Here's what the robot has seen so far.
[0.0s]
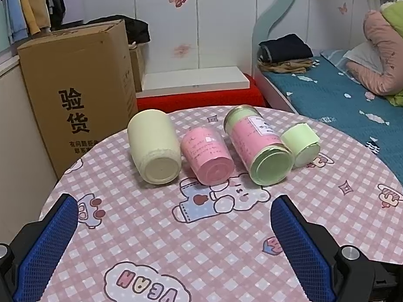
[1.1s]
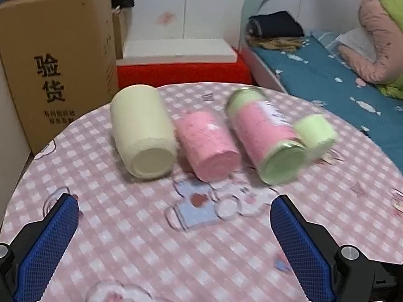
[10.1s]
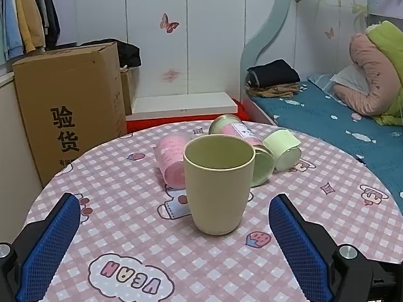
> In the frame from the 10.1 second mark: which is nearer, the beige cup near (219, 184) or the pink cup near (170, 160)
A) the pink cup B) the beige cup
B
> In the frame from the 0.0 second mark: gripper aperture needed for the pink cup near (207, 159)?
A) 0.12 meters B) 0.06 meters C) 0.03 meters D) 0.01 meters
B
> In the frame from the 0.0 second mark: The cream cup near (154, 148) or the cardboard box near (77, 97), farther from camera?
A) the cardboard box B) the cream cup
A
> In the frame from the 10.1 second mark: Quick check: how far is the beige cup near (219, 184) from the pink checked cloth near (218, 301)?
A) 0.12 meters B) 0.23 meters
A
